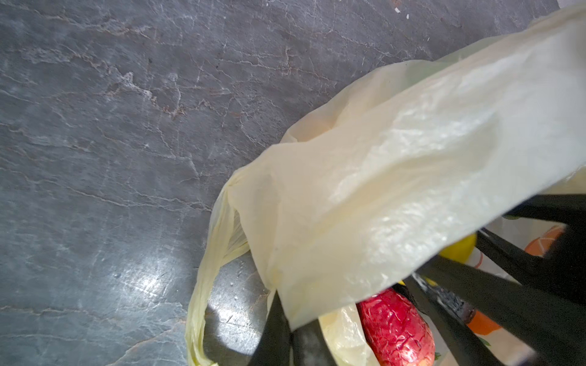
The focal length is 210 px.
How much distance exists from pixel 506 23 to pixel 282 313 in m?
0.431

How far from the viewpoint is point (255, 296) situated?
150mm

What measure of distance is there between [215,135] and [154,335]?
0.125 meters

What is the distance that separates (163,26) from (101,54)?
41 mm

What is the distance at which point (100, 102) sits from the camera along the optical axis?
0.407 feet

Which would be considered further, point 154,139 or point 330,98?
point 330,98

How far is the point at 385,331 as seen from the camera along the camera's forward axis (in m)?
0.139

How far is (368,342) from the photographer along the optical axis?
0.146 metres

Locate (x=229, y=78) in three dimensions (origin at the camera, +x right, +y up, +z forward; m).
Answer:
(-0.046, 0.066, 0.151)

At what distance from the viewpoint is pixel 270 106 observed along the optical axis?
160 millimetres

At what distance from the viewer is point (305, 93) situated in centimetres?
17.1

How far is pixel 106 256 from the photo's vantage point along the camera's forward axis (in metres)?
0.122

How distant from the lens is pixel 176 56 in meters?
0.139

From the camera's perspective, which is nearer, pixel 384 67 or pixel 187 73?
pixel 187 73

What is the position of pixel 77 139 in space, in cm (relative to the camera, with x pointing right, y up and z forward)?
(-12.6, 1.9, 12.0)

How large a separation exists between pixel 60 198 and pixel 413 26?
12.65 inches

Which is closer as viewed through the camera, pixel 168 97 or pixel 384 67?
pixel 168 97

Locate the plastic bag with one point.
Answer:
(380, 177)
